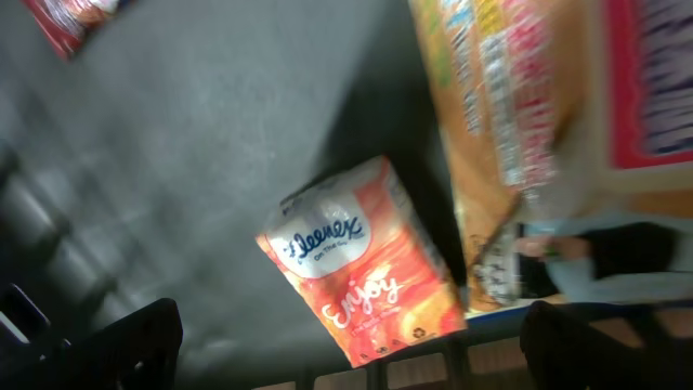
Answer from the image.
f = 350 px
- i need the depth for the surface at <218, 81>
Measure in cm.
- About 13 cm
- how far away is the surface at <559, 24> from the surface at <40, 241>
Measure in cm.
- About 22 cm
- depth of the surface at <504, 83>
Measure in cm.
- About 10 cm
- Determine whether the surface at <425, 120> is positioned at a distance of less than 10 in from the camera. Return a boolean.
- True
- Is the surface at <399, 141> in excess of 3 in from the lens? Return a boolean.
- True
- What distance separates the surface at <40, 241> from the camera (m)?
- About 0.17 m
